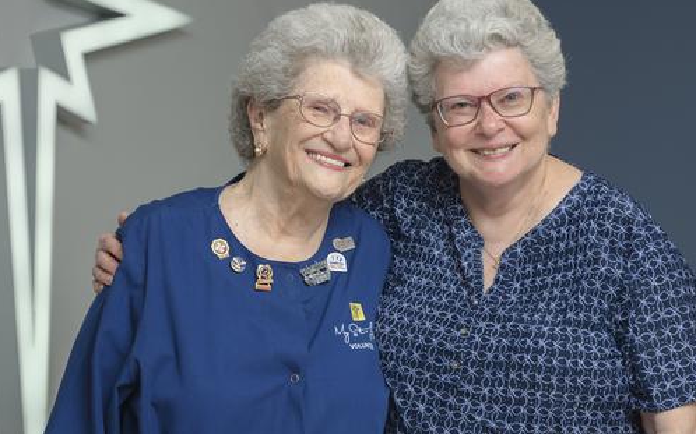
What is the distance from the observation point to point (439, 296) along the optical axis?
2062 mm

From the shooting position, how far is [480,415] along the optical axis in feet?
6.44

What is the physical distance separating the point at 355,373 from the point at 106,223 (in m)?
1.24

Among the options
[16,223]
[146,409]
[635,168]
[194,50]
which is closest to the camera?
[146,409]

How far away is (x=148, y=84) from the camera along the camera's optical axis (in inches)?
124

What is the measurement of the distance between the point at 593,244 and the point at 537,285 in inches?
4.1

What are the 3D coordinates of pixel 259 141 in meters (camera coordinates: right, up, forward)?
(-0.14, 0.12, 2.04)

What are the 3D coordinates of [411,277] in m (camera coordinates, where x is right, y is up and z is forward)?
(0.10, -0.10, 2.12)

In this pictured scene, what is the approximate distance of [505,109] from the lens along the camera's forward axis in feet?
6.61

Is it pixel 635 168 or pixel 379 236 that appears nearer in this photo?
pixel 379 236

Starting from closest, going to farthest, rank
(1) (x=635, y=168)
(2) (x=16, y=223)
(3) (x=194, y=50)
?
(2) (x=16, y=223)
(3) (x=194, y=50)
(1) (x=635, y=168)

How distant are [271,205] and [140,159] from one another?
3.90ft

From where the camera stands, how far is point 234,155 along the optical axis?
11.5 feet

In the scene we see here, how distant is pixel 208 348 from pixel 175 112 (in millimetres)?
1457

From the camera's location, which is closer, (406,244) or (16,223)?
(406,244)

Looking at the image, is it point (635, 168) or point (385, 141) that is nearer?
point (385, 141)

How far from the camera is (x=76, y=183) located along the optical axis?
2.95m

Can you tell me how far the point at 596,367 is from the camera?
6.37 feet

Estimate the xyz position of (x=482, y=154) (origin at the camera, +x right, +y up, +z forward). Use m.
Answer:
(0.21, 0.10, 2.03)

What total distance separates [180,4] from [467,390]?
1584mm

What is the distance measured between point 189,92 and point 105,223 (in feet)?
1.43

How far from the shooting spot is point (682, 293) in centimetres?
195

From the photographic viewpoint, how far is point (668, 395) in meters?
1.93
